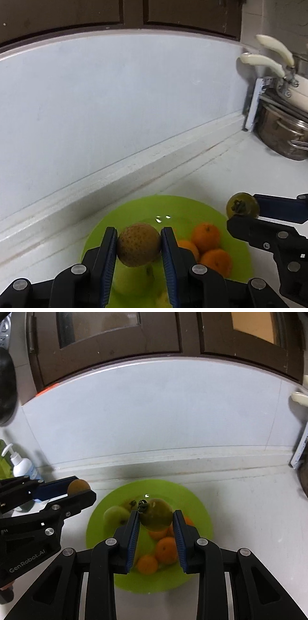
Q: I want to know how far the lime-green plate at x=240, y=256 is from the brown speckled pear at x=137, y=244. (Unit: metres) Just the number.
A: 0.194
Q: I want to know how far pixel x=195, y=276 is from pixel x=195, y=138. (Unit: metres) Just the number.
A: 0.351
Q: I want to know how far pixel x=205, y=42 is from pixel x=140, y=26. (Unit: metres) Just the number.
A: 0.115
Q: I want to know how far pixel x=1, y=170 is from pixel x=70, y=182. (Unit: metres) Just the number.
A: 0.102
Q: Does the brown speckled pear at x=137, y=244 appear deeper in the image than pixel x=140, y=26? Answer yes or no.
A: No
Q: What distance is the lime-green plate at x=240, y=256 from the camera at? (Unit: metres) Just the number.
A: 0.221
